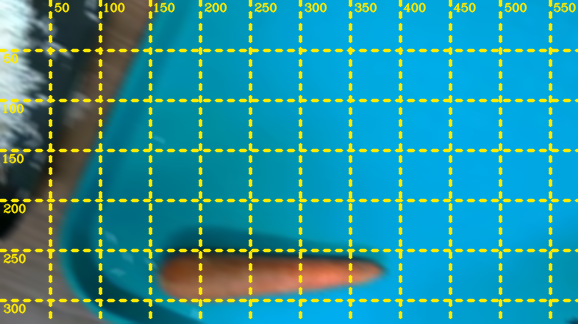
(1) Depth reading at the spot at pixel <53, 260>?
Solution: 34.3 centimetres.
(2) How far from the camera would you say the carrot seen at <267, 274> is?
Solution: 33.4 centimetres.
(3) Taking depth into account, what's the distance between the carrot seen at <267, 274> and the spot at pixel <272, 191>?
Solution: 4.8 centimetres.
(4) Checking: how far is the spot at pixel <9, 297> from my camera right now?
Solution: 34.4 centimetres.
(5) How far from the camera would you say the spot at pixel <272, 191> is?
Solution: 34.7 centimetres.
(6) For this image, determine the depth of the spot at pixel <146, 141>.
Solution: 33.7 centimetres.
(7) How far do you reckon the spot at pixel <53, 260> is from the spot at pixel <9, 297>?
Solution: 3.4 centimetres.
